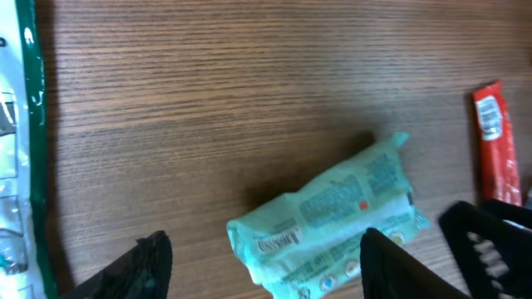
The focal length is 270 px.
Q: What do the fingertips have to move, sideways, up/down and forward/back, to reach the barcode at (490,116)?
A: 17 cm to the right, 1 cm up, 12 cm forward
Q: Left of the end effector or right of it, where's the red packet?
A: Right
Q: What's the straight-line gap from fingertip to the green pack at (294,239)?
A: Roughly 7 cm
Q: How far is the red packet from where the picture was taken?
A: Roughly 21 cm
